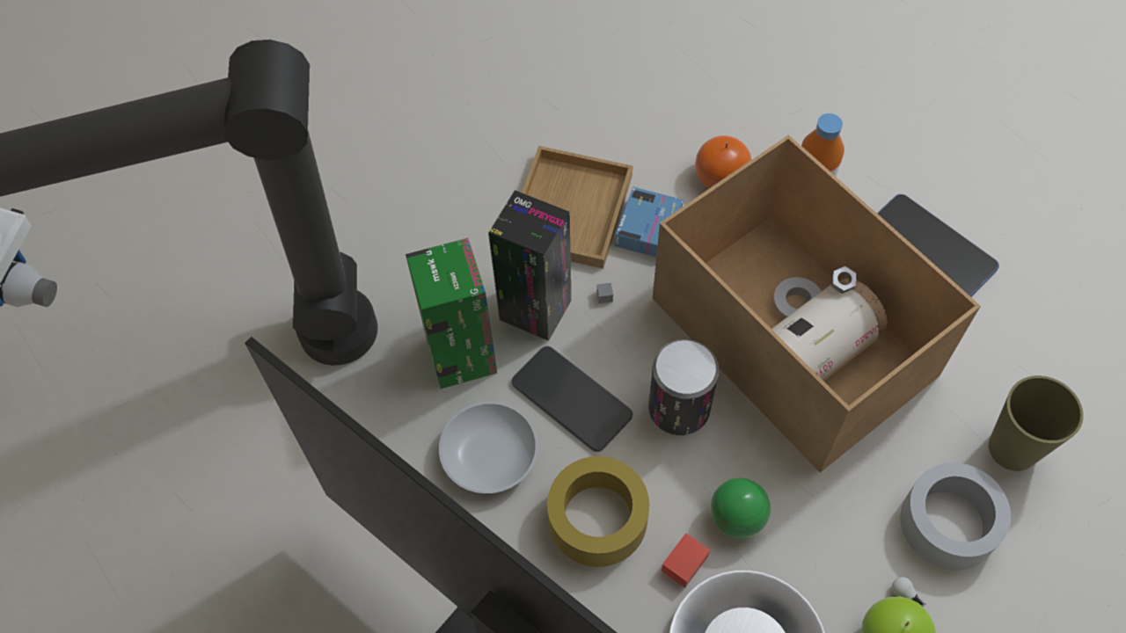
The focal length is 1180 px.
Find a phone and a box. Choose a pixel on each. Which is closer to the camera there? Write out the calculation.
Phone: at (940, 243), depth ≈ 150.3 cm
Box: at (453, 311), depth ≈ 127.6 cm
Comparison: 127.6 < 150.3
Answer: box
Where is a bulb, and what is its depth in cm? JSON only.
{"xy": [905, 590], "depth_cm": 127.1}
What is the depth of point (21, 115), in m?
1.64
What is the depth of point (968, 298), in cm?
127.7
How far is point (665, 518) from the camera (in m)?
1.34
